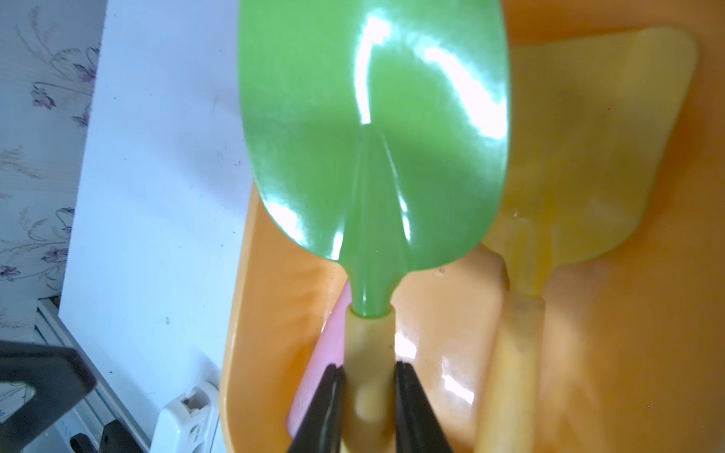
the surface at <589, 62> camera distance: 11.4 cm.
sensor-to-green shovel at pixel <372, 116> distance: 7.0 cm.
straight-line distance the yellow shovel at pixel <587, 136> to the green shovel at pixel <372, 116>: 10.6 cm.
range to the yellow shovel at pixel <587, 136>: 11.6 cm.
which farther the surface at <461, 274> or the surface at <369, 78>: The surface at <461, 274>.
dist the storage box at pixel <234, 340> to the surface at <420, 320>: 9.8 cm.
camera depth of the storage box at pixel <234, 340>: 12.3 cm.
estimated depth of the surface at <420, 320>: 15.1 cm.
